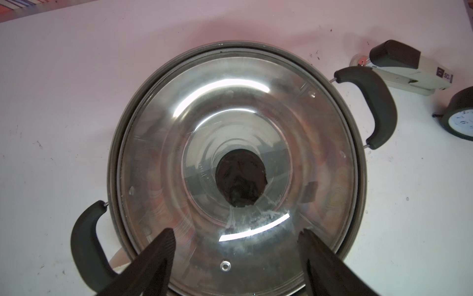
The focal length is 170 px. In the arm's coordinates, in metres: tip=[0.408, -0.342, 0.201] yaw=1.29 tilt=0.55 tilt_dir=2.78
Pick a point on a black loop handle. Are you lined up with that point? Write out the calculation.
Black loop handle: pixel (358, 75)
Spot straight below the gripper: (232, 186)
Gap right in the image ≈ 0.133 m
Gap up in the image ≈ 0.126 m
Image right, in the arm's axes = (cos(yaw), sin(yaw)) = (cos(1.29), sin(1.29)) = (0.277, 0.961)
Image up, in the arm's axes = (-sin(yaw), cos(yaw)) = (-0.961, 0.277)
Move = gap right × image right + gap up × image up = 0.133 × (0.277, 0.961) + 0.126 × (-0.961, 0.277) = (-0.084, 0.163) m
Target = tip + move = (0.408, -0.342) + (-0.084, 0.163) = (0.324, -0.179) m
Length of the move = √((-0.084)² + 0.163²) = 0.183 m
Lined up (within 0.02 m)? 0.183 ≥ 0.02, so no
